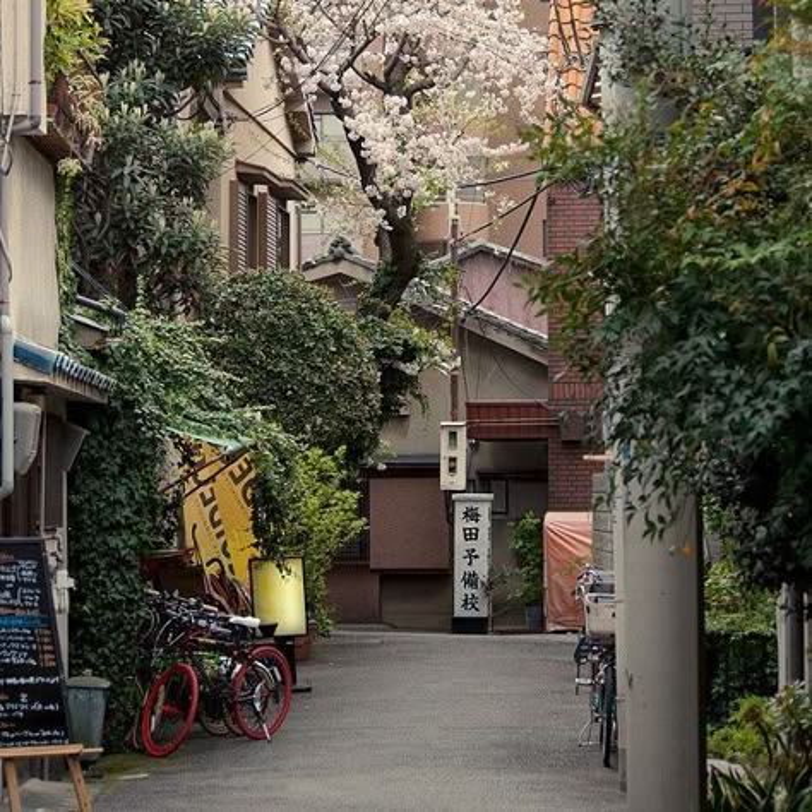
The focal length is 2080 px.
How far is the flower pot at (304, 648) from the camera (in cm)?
2732.8
